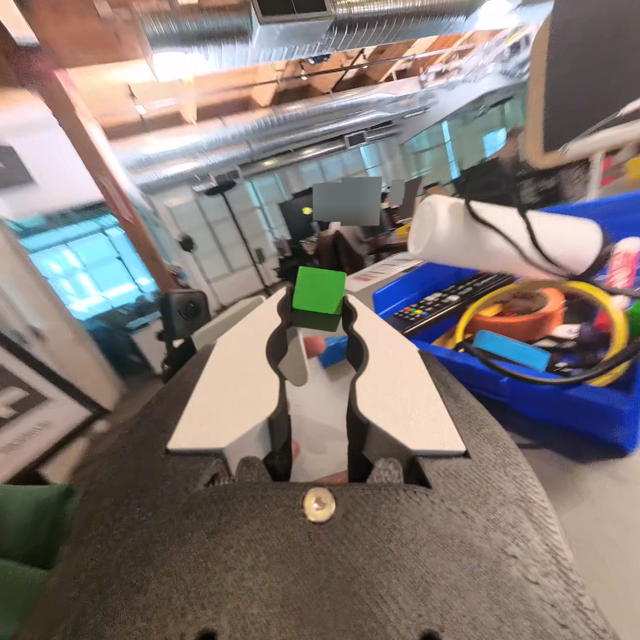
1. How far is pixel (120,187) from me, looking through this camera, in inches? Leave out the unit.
97.4
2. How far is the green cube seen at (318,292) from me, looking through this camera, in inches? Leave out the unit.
5.3
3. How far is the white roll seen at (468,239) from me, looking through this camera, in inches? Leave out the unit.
11.0
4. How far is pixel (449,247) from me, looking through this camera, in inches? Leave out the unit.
11.3
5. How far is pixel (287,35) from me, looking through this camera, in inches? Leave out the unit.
87.9
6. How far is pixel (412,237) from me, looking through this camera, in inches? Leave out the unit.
13.0
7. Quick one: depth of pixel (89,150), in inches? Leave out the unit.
92.2
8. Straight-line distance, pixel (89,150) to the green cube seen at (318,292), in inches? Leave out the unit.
131.0
